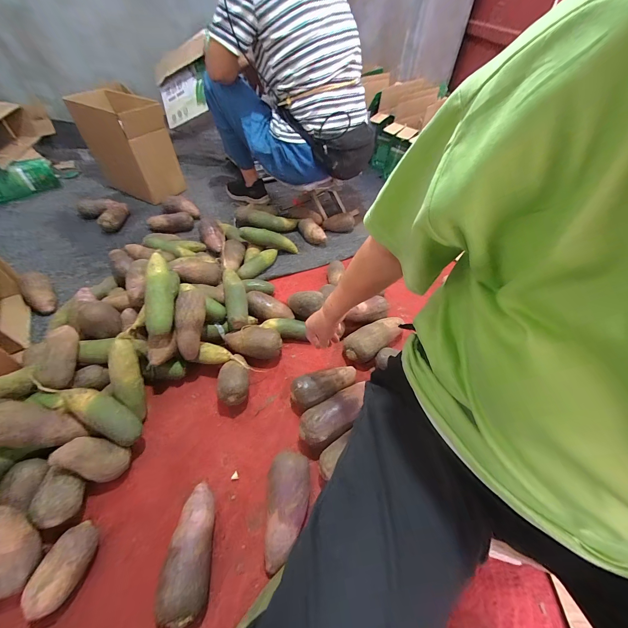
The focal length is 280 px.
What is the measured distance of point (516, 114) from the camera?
139 millimetres

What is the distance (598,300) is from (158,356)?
711mm

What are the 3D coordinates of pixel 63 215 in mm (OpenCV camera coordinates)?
(-1111, -439, 1236)

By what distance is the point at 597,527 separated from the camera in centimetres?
20.1

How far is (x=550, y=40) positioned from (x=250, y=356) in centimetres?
70.3

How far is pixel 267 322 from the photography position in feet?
2.552

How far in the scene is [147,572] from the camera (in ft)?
1.611

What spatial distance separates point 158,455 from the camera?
601mm

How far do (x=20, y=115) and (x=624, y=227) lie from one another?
6.945 feet

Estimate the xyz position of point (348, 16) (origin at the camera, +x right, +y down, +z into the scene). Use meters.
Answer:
(0.103, -0.874, 0.818)

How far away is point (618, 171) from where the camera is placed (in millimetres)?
125

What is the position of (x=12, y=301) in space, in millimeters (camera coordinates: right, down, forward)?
(-884, -37, 815)

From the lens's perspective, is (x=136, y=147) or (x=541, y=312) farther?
(x=136, y=147)

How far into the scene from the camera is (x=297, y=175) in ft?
3.328

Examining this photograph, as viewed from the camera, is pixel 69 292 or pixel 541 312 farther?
pixel 69 292

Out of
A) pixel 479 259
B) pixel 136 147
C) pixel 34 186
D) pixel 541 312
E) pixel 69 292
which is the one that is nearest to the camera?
pixel 541 312

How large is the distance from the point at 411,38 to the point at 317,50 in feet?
5.771

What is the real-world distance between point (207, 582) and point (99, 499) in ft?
0.908

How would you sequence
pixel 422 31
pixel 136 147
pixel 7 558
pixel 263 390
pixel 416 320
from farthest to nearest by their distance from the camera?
pixel 422 31 → pixel 136 147 → pixel 263 390 → pixel 7 558 → pixel 416 320

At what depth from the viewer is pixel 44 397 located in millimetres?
586

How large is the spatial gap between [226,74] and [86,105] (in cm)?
61.7

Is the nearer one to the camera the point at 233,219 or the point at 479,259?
the point at 479,259

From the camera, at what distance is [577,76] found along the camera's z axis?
0.397ft
